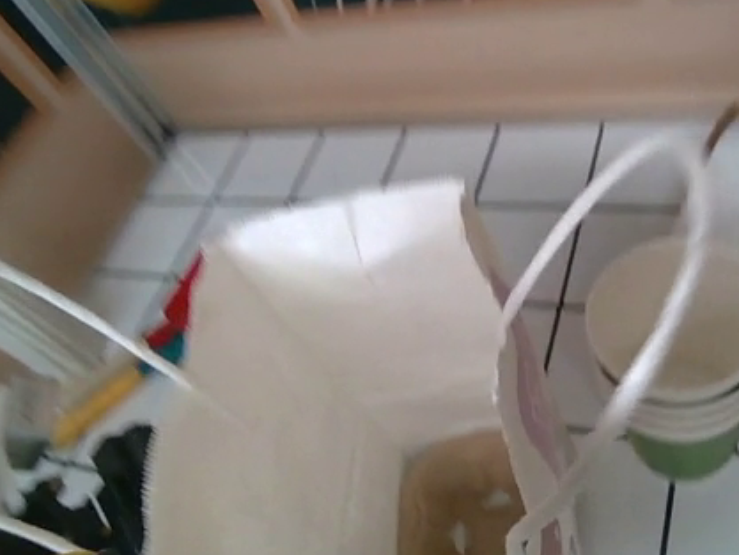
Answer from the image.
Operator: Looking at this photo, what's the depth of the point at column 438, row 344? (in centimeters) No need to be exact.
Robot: 35 cm
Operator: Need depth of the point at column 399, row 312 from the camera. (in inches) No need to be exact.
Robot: 13 in
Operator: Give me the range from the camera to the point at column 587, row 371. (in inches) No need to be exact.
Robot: 19 in
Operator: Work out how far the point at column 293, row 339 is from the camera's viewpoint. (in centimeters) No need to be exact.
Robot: 34 cm
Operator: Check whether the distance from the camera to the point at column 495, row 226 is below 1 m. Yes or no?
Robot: yes
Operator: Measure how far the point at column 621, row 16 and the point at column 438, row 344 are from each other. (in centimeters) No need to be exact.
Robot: 38 cm
